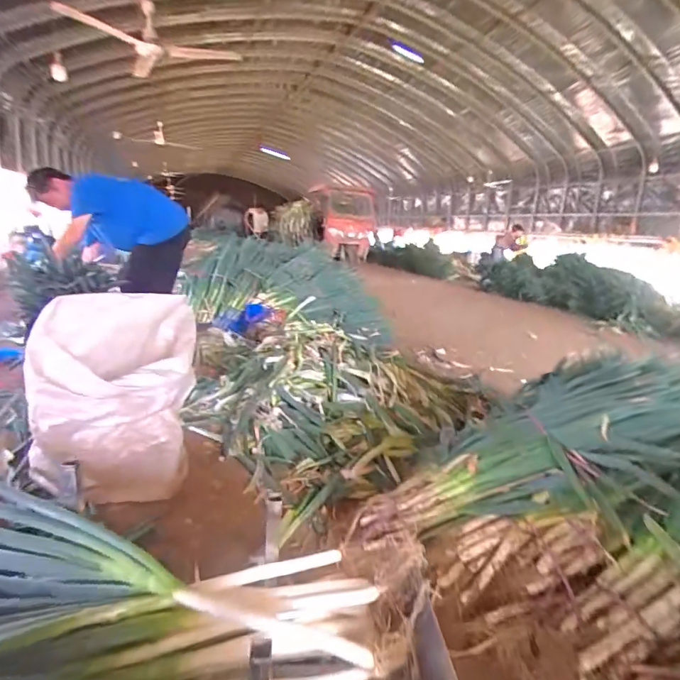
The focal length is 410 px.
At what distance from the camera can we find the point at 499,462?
3.550 ft

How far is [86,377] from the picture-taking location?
1.111 metres

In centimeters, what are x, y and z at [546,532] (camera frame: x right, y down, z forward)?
(51.5, 47.8, 102.5)

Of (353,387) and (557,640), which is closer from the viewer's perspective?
(557,640)

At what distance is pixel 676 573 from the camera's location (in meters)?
0.846

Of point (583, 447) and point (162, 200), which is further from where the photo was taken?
point (162, 200)

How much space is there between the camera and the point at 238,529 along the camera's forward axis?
1249 mm

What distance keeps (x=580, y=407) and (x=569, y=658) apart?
0.554 meters

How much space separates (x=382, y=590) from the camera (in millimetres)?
703

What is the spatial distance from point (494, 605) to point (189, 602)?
27.96 inches

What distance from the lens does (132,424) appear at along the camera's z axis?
1.237 meters

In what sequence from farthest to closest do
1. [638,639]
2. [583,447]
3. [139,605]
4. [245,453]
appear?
[245,453] > [583,447] > [638,639] > [139,605]

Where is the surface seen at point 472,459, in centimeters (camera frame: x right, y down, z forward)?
(36.3, 32.8, 112.9)

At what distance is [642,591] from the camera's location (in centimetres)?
85.3

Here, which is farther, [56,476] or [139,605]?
[56,476]

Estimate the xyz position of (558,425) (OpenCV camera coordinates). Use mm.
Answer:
(565, 221, 1063)

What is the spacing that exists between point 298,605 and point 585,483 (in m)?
0.702

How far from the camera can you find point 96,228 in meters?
2.285

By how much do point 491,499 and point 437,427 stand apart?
26.75 inches

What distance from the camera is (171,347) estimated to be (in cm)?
143.0

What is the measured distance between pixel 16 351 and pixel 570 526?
8.987 ft

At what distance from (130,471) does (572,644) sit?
4.057ft

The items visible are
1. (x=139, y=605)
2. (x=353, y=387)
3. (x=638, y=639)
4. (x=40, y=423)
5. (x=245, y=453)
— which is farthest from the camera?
(x=353, y=387)
